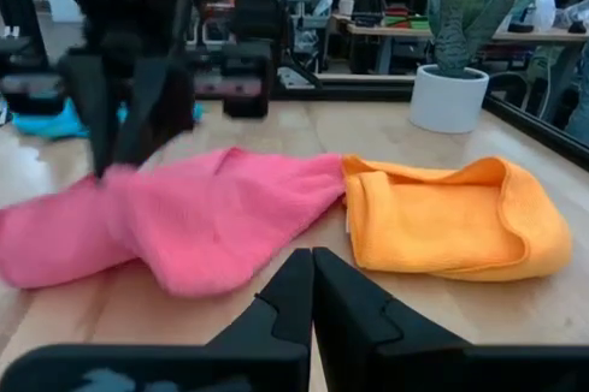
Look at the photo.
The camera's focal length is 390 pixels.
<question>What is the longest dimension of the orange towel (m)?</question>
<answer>about 0.158 metres</answer>
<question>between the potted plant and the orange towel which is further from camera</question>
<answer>the potted plant</answer>
